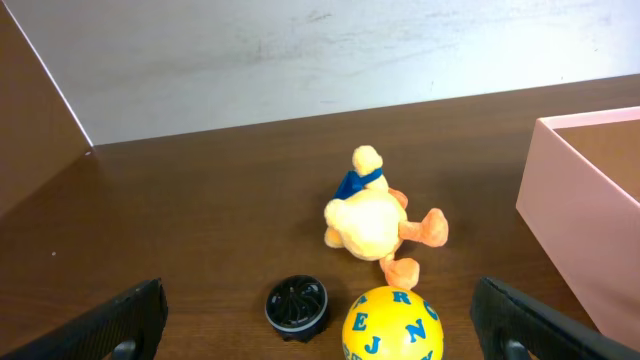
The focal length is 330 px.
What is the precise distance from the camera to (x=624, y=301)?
0.203 metres

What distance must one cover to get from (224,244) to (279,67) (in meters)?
0.347

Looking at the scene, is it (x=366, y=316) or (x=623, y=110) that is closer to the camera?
(x=366, y=316)

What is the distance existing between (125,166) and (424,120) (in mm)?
531

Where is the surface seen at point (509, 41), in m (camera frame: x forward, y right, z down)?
(0.536, 0.314, -0.233)

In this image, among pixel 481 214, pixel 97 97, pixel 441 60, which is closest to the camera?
pixel 481 214

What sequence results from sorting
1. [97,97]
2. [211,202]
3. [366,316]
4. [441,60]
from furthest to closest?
1. [97,97]
2. [441,60]
3. [211,202]
4. [366,316]

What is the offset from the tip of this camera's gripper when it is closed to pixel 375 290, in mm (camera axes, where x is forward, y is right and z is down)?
(143, 41, 47)

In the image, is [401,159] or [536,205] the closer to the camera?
[536,205]

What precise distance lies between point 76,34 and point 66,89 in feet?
0.386

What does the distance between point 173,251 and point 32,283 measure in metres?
0.163

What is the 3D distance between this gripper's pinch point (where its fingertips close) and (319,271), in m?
0.226

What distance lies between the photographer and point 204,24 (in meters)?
0.545

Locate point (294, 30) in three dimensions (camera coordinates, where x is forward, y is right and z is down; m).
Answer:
(0.543, -0.045, -0.253)

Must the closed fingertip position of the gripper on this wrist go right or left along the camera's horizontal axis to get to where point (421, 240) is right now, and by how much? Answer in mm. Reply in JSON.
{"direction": "right", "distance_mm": 87}

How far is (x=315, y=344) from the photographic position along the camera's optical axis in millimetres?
256

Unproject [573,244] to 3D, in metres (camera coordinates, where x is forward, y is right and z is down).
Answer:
(0.250, 0.196, 0.049)

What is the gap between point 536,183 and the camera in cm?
30.1

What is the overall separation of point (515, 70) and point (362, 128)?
0.288 meters

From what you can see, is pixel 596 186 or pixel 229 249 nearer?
pixel 596 186

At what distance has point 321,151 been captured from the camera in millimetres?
510

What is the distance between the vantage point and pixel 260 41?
1.825ft

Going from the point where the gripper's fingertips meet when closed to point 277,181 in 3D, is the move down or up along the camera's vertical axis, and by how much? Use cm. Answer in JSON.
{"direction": "up", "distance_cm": 3.3}

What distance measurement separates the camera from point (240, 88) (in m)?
0.605

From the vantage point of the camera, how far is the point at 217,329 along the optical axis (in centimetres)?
28.1

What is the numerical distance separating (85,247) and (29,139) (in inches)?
12.17

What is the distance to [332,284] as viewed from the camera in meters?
0.301
